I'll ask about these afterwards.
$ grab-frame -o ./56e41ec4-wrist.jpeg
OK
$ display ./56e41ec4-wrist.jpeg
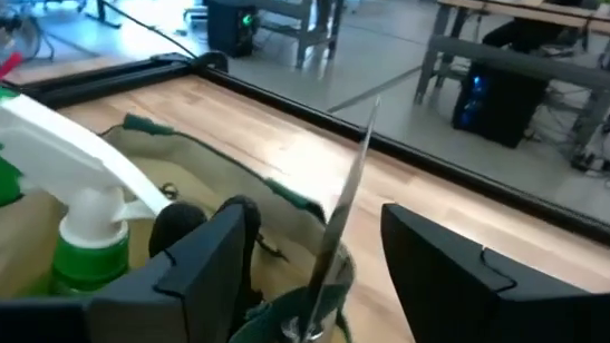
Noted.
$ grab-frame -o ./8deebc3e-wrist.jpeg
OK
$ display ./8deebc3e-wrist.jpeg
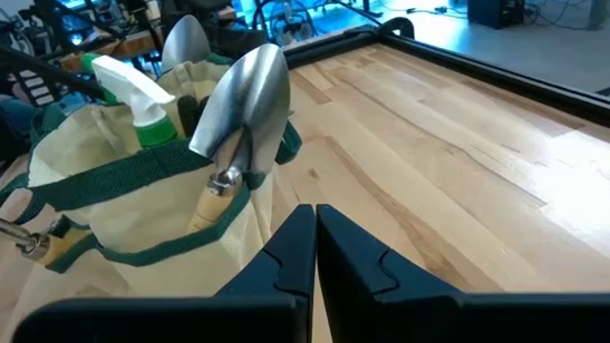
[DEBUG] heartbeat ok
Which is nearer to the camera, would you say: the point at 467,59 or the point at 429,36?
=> point at 467,59
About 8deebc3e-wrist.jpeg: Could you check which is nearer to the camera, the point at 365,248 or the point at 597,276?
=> point at 365,248
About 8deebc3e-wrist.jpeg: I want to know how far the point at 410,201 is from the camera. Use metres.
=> 0.34
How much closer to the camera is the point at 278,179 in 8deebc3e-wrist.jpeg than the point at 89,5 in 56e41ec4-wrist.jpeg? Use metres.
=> 3.56
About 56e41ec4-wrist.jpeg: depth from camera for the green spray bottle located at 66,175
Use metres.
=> 0.14
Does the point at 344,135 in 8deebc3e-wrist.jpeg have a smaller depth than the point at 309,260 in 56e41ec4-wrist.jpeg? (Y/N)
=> N
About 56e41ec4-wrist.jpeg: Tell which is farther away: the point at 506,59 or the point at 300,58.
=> point at 300,58
